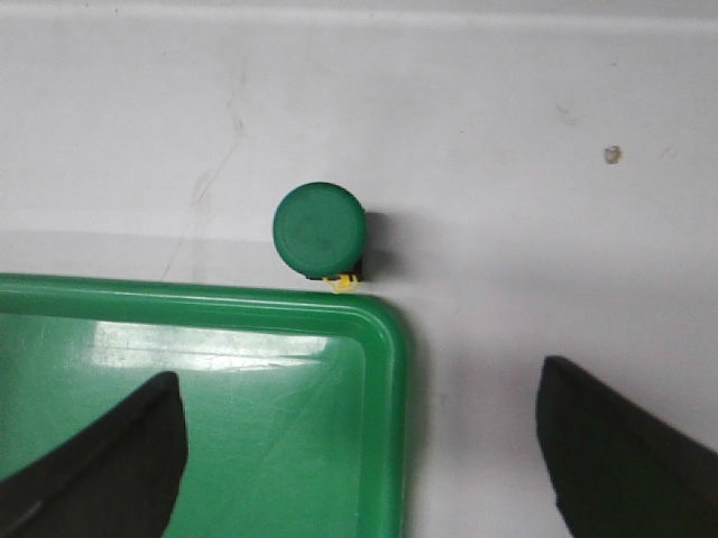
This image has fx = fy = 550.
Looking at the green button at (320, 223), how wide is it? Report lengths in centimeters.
approx. 3.7 centimeters
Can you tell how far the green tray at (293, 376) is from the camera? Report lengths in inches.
approx. 11.5 inches
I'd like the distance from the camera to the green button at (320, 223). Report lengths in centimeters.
approx. 22.3 centimeters
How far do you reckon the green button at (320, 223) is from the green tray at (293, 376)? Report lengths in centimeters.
approx. 10.5 centimeters
